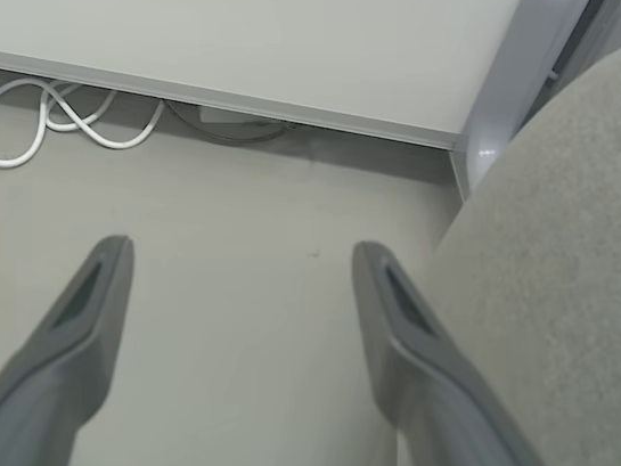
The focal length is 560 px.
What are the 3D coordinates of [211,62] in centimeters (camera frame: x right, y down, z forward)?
(-9.8, -16.8, 53.9)

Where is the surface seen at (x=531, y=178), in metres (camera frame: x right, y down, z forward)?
(0.086, -0.022, 0.229)

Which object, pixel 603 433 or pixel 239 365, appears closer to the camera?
pixel 603 433

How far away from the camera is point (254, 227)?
55.2 cm

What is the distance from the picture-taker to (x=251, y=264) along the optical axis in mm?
517

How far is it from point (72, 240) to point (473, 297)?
1.256ft

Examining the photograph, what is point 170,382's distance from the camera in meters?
0.421

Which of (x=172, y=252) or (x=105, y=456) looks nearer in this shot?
(x=105, y=456)

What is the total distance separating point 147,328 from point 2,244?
6.30 inches

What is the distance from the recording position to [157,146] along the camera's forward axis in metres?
0.608

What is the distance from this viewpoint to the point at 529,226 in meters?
0.214

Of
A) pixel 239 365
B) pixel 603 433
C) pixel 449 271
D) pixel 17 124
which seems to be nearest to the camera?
pixel 603 433

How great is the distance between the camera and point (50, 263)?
0.471 metres

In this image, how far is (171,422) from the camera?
39.9 cm

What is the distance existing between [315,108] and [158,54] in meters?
0.165

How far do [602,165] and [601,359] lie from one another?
67mm

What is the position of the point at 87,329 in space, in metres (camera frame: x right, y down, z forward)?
(-0.032, 0.014, 0.078)

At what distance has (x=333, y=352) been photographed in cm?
47.0

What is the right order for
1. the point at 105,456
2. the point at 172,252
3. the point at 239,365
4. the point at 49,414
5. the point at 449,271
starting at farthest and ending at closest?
the point at 172,252
the point at 239,365
the point at 105,456
the point at 449,271
the point at 49,414

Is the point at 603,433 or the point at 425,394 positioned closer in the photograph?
the point at 425,394

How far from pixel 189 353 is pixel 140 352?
3.9cm

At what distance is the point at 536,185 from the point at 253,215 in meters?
0.370

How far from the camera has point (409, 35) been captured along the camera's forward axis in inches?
20.17
